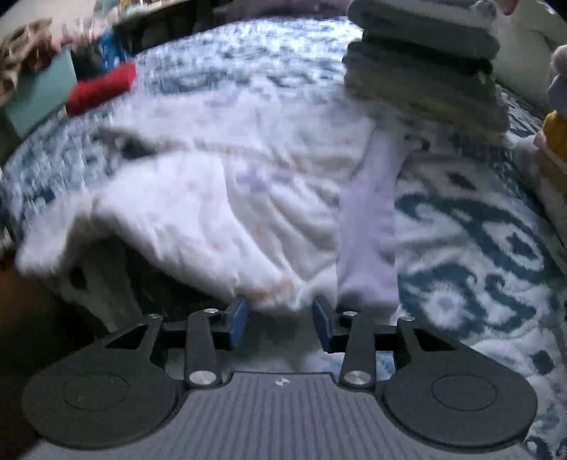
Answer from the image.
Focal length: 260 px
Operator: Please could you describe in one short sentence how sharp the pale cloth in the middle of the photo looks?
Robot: The pale cloth looks blurry, with soft, smeared edges.
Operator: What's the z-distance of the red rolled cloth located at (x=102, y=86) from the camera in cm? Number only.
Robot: 42.7
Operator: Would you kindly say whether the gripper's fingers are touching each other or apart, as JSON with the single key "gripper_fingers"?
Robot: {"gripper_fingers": "apart"}
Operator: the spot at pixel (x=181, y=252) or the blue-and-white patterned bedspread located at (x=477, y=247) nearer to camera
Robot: spot at pixel (x=181, y=252)
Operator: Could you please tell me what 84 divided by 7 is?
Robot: 12
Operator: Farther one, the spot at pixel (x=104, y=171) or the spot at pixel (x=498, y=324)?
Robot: spot at pixel (x=104, y=171)
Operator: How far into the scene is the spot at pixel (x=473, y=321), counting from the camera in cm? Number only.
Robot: 15.7
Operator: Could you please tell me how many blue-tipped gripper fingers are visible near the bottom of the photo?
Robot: Two
